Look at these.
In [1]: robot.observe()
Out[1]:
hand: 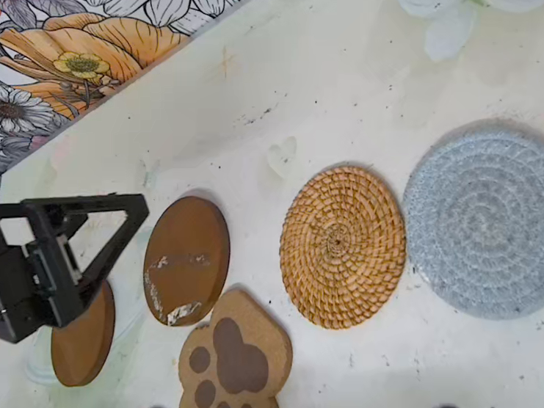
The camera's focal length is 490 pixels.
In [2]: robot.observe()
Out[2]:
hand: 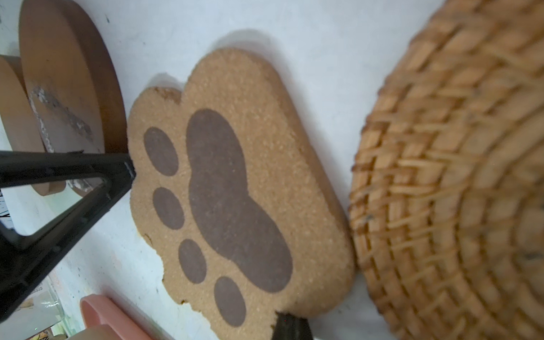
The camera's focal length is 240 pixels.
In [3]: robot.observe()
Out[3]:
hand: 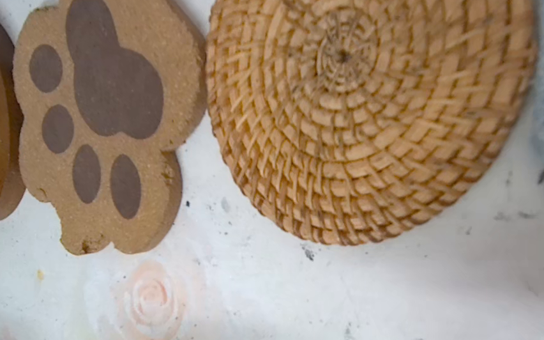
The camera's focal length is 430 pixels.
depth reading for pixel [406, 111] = 5 inches.
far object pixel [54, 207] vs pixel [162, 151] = Pixel [54, 207].
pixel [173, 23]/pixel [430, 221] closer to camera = Pixel [430, 221].
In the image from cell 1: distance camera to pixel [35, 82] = 26 inches.
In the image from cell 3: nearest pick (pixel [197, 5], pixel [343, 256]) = Pixel [343, 256].
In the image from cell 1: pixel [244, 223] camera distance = 17 inches.
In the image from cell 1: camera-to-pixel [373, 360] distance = 13 inches.
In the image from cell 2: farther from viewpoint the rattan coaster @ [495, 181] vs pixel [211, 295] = Pixel [211, 295].
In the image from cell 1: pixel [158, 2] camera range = 21 inches.
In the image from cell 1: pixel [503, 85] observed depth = 12 inches.
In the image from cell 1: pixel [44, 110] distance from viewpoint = 29 inches.
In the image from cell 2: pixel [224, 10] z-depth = 3 inches.
